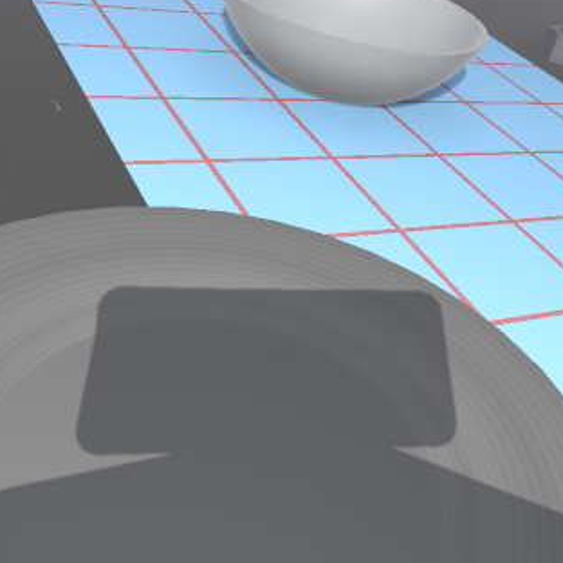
1. The bowl near column 347, row 15 is further than the spot at pixel column 379, row 399 by how much?
24.0 centimeters
2. The plate near column 188, row 547 is how far from the camera?
15.0 centimeters
3. camera to the spot at pixel column 199, row 329 distance pls
20.9 centimeters
4. The spot at pixel column 452, row 257 is how far from the camera?
27.8 centimeters
5. Along the viewing direction, how far away is the spot at pixel column 139, row 0?
44.3 centimeters
6. How long would a straight line from the spot at pixel column 199, row 329 to the plate near column 188, row 547 be?
7.2 centimeters
7. How far into the scene is the spot at pixel column 350, row 27, counting from the camera?
43.8 centimeters
8. What is the depth value of the spot at pixel column 231, row 332?
21.0 centimeters
